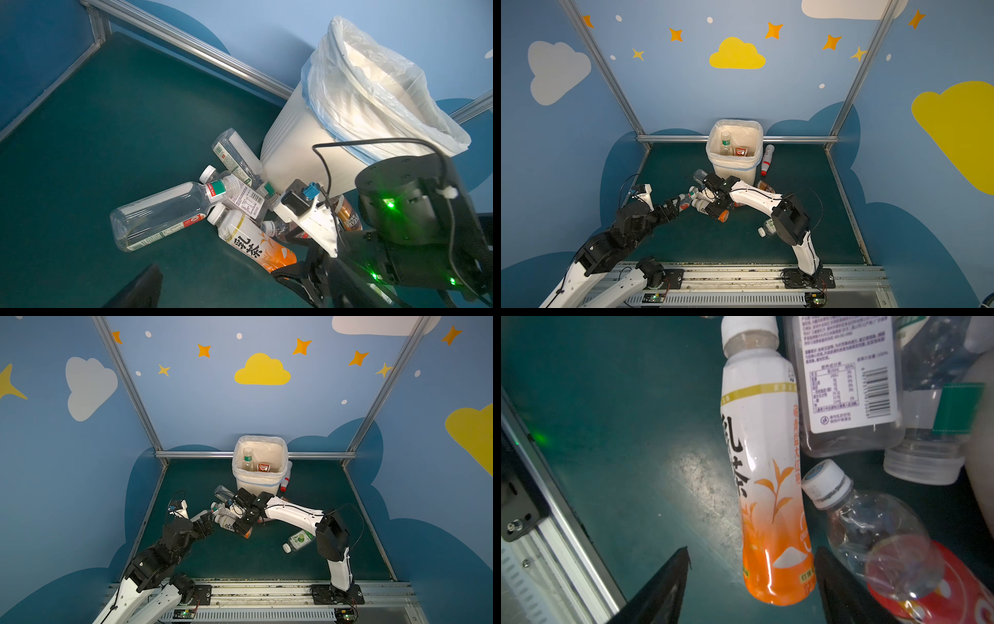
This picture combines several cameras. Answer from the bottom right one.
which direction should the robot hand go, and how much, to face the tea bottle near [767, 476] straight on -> Right: 14 millimetres, then up: 28 millimetres.
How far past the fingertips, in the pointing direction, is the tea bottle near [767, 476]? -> 32 millimetres.
